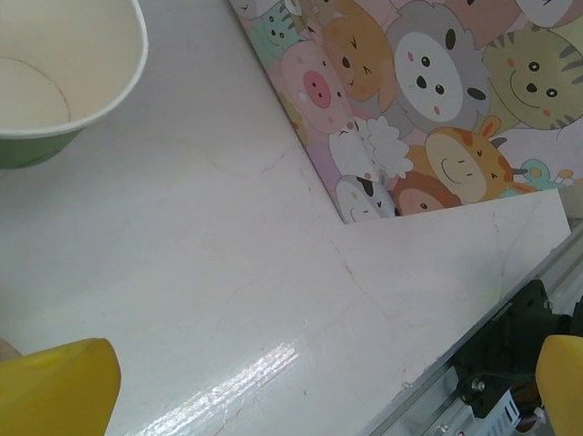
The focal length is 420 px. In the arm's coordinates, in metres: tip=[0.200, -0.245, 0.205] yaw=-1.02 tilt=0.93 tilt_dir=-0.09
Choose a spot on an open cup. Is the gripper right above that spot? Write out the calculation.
Open cup: pixel (42, 64)
Spot straight below the gripper: (119, 331)
Offset right in the picture: about -0.058 m
Offset up in the picture: about 0.141 m
Picture right, in the arm's axes = (cos(yaw), sin(yaw)) = (cos(-1.02), sin(-1.02)) = (0.523, -0.852)
Picture up, in the arm's axes = (-sin(yaw), cos(yaw)) = (0.852, 0.523)
Move = offset right * picture right + offset up * picture up = -0.058 * (0.523, -0.852) + 0.141 * (0.852, 0.523) = (0.090, 0.123) m
Target = tip + move = (0.200, -0.245) + (0.090, 0.123) = (0.290, -0.122) m
Distance to move = sqrt(0.090^2 + 0.123^2) = 0.152 m
Lined up (within 0.02 m)? 0.152 >= 0.02, so no
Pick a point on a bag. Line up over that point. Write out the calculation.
Bag: pixel (457, 77)
Spot straight below the gripper: (119, 331)
Offset right in the picture: about 0.120 m
Offset up in the picture: about 0.130 m
Picture right, in the arm's axes = (cos(yaw), sin(yaw)) = (cos(-1.02), sin(-1.02)) = (0.523, -0.852)
Picture up, in the arm's axes = (-sin(yaw), cos(yaw)) = (0.852, 0.523)
Move = offset right * picture right + offset up * picture up = 0.120 * (0.523, -0.852) + 0.130 * (0.852, 0.523) = (0.174, -0.034) m
Target = tip + move = (0.200, -0.245) + (0.174, -0.034) = (0.374, -0.279) m
Distance to move = sqrt(0.174^2 + (-0.034)^2) = 0.177 m
Lined up before the move (within 0.02 m)? 0.177 >= 0.02, so no
